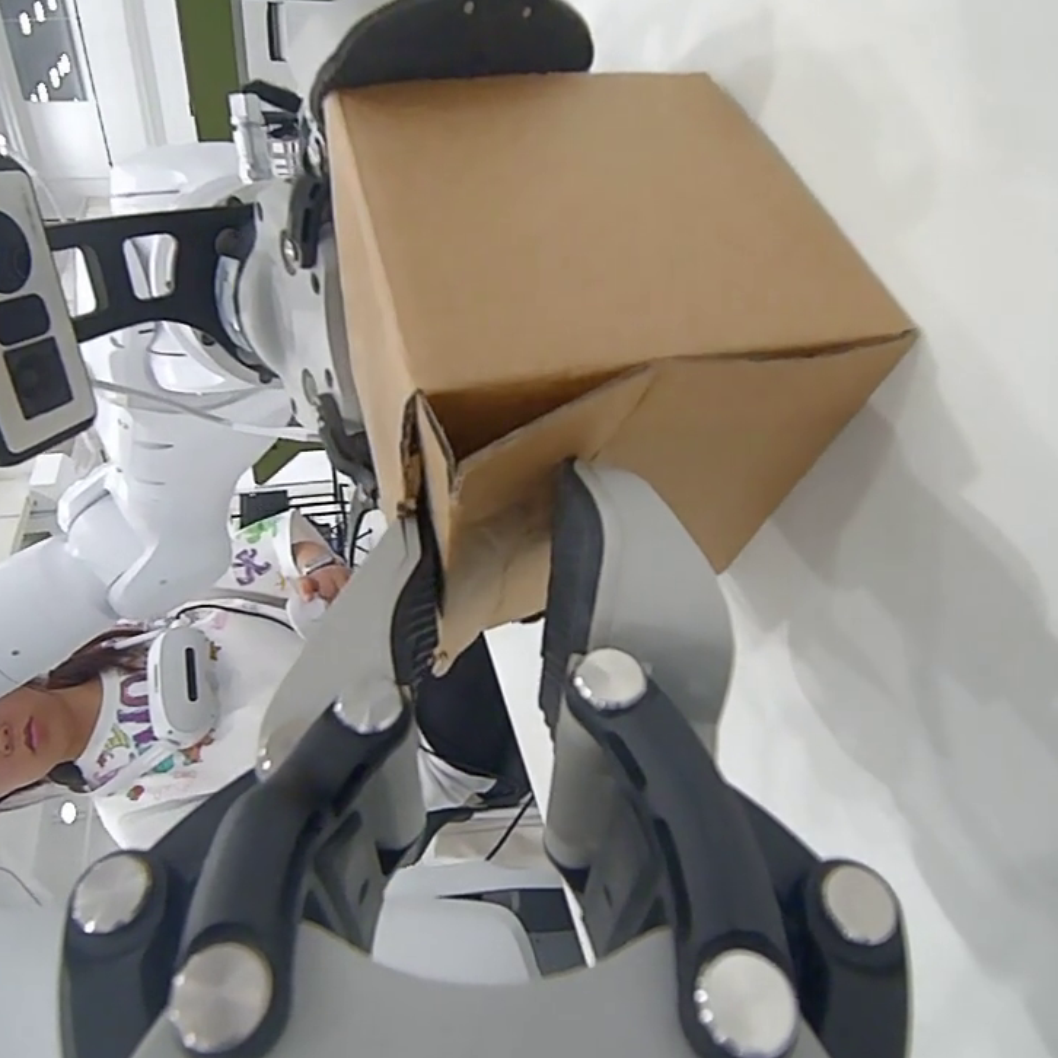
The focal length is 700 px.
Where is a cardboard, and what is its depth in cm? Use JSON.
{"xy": [596, 267], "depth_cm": 10.6}
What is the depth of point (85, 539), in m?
0.486
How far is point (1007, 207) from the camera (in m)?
0.086
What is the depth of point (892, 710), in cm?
11.7
